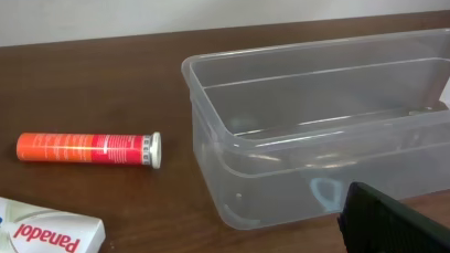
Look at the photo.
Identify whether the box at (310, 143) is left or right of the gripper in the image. Right.
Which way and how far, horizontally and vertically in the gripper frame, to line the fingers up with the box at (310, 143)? Right: 0.095 meters, down: 0.077 meters.
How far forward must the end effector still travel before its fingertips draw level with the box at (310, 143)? 0.131 meters.
